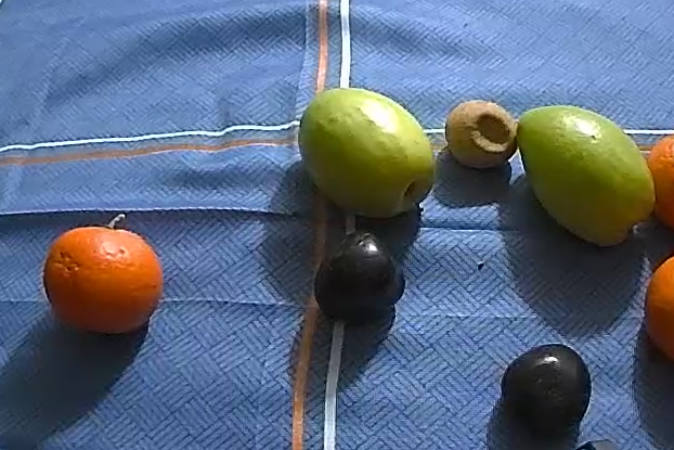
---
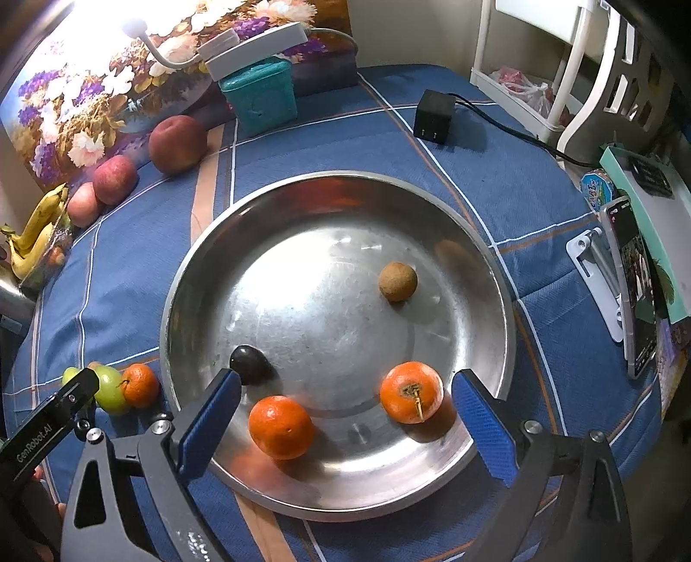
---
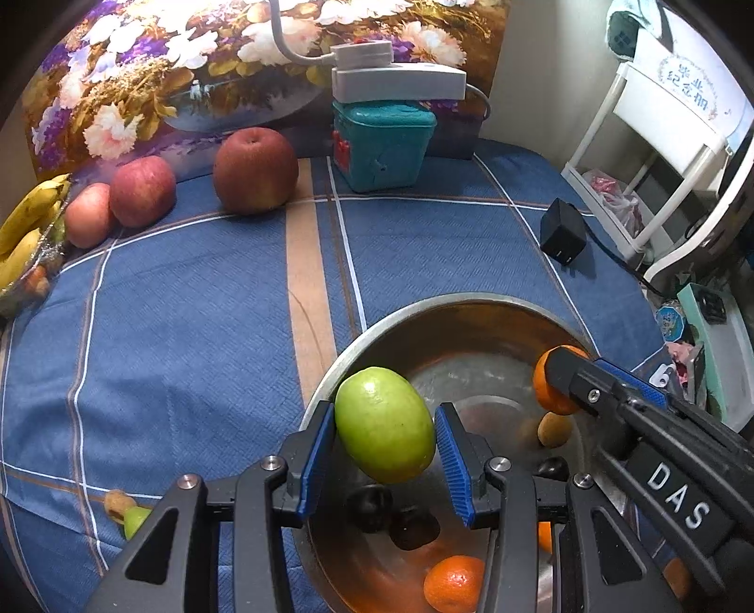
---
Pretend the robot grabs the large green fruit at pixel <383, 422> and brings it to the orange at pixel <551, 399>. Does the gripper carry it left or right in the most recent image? right
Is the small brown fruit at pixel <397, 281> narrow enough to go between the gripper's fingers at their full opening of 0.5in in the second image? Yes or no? no
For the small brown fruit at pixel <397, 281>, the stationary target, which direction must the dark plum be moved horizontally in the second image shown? right
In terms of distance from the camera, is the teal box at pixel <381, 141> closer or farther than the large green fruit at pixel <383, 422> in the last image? farther
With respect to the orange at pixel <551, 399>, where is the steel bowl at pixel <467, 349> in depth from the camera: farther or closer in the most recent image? farther
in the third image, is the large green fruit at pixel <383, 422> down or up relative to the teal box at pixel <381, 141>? down
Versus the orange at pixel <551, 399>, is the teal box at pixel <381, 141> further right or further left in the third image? left
